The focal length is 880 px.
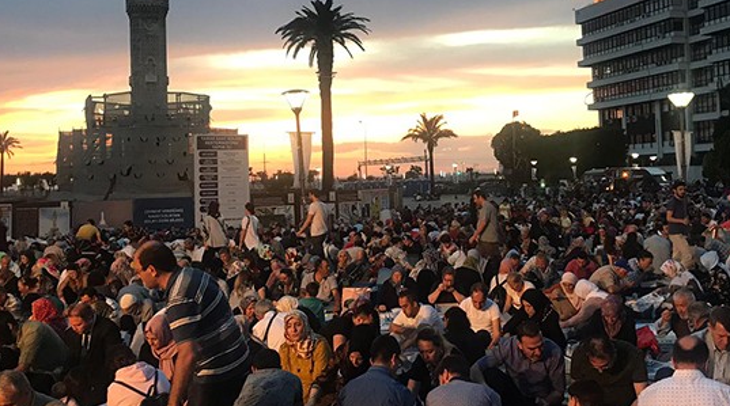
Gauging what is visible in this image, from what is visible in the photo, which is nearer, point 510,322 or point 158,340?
point 158,340

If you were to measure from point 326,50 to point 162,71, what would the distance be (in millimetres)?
29860

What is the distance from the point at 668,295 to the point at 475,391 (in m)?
7.34

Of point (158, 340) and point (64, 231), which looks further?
point (64, 231)

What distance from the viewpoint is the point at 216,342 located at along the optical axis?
5332 millimetres

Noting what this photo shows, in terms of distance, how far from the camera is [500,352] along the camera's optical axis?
7.96m

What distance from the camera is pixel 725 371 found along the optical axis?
699cm

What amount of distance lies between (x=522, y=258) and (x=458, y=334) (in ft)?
24.8

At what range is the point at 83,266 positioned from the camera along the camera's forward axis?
14.1m

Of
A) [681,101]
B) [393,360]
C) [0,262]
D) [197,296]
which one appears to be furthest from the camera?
[681,101]

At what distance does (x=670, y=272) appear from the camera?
12.9 metres

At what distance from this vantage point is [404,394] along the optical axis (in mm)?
6146

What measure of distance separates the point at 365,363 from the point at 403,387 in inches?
94.1

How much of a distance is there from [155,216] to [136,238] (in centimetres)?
1332

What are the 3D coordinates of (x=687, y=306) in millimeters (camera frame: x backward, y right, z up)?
(-8696, 3219, -1034)

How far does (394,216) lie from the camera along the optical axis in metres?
27.1

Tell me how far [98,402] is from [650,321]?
7786mm

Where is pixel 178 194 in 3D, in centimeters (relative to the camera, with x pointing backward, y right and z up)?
(-7011, -1460, 65)

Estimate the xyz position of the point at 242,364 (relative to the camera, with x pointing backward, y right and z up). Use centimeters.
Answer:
(-556, -76, -101)

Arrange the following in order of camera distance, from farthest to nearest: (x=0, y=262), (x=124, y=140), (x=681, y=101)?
(x=124, y=140) > (x=681, y=101) > (x=0, y=262)

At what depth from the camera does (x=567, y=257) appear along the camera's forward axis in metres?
15.6

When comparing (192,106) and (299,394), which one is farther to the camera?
(192,106)

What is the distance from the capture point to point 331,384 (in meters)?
8.70
